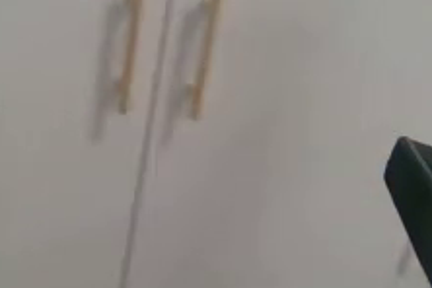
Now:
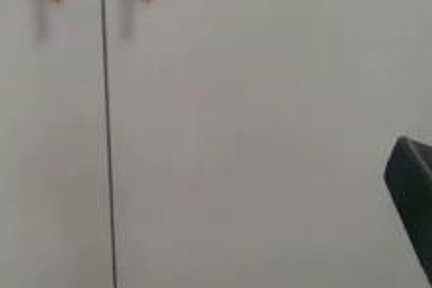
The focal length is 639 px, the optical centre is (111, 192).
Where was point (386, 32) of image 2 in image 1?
[357, 148]
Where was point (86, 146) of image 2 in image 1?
[114, 227]
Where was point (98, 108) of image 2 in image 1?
[131, 196]
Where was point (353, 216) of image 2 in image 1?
[313, 287]
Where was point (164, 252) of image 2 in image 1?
out of view
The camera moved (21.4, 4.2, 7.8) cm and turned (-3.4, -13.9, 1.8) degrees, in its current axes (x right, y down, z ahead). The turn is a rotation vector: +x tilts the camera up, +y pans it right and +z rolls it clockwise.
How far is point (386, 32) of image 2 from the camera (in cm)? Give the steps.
In image 1: (357, 148)
Lens distortion: small
With the camera's turn undone = (357, 148) rotated by (3.4, 13.9, -1.8) degrees = (558, 89)
Disparity in x = 558 − 386 = 172 px
Pixels from centre = 558 − 111 = 447 px
Depth = (focal length × move right − pixels from centre × move ahead) ÷ disparity = (639 × 21.4 − 447 × 7.8) ÷ 172 = (13674.6 − 3486.6) ÷ 172 = 10188 ÷ 172 = 59.2 cm
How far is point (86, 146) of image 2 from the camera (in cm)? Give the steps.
In image 1: (114, 227)
Lens distortion: small
With the camera's turn undone = (114, 227) rotated by (3.4, 13.9, -1.8) degrees = (273, 187)
Disparity in x = 273 − 86 = 187 px
Pixels from centre = 273 − 111 = 162 px
Depth = (focal length × move right − pixels from centre × move ahead) ÷ disparity = (639 × 21.4 − 162 × 7.8) ÷ 187 = (13674.6 − 1263.6) ÷ 187 = 12411 ÷ 187 = 66.4 cm
